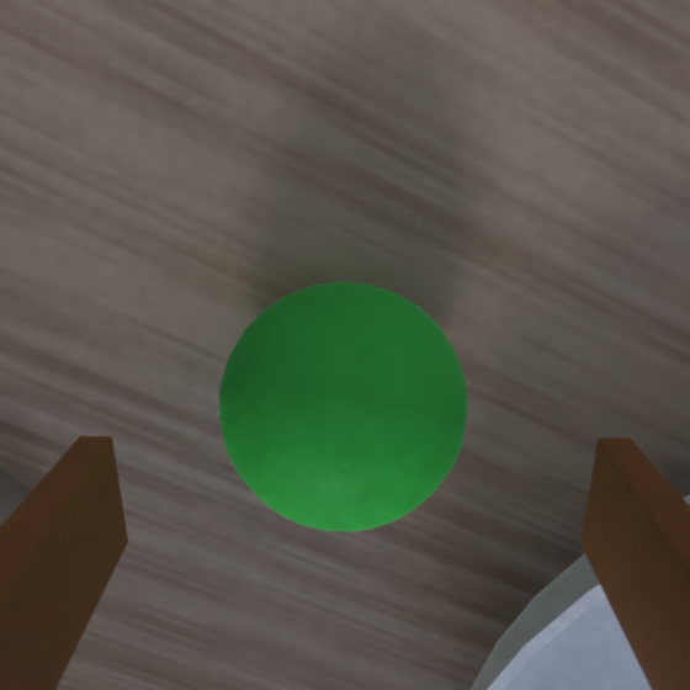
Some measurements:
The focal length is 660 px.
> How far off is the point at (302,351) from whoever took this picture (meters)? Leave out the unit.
0.115
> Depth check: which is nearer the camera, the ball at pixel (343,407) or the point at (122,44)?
ball at pixel (343,407)
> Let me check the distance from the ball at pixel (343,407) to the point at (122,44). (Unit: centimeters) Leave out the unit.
8.9
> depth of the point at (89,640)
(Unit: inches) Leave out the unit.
7.5
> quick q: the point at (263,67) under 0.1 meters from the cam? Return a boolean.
false
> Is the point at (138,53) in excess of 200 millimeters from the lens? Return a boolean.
false
